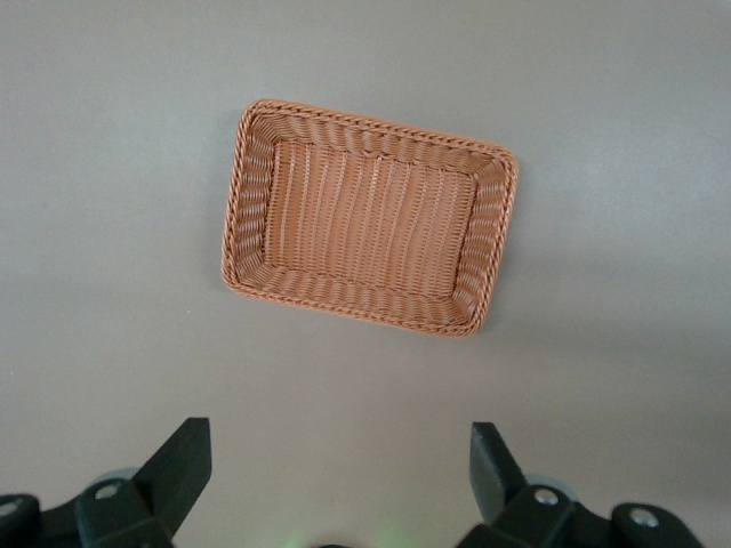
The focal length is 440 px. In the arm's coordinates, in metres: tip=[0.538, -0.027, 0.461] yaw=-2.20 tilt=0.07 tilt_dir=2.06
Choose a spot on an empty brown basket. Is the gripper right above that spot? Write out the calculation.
Empty brown basket: at (370, 123)
Going straight down, the gripper lands at: (371, 274)
Gap right in the image ≈ 0.003 m
Gap up in the image ≈ 0.191 m
Image right, in the arm's axes = (cos(yaw), sin(yaw)) = (cos(-2.20), sin(-2.20)) = (-0.589, -0.808)
Image up, in the arm's axes = (-sin(yaw), cos(yaw)) = (0.808, -0.589)
Move = gap right · image right + gap up · image up = 0.003 · (-0.589, -0.808) + 0.191 · (0.808, -0.589) = (0.153, -0.115) m
Goal = tip + move = (0.538, -0.027) + (0.153, -0.115) = (0.691, -0.142) m
Length of the move = √(0.153² + (-0.115)²) = 0.191 m
Lined up (within 0.02 m)? 0.191 ≥ 0.02, so no
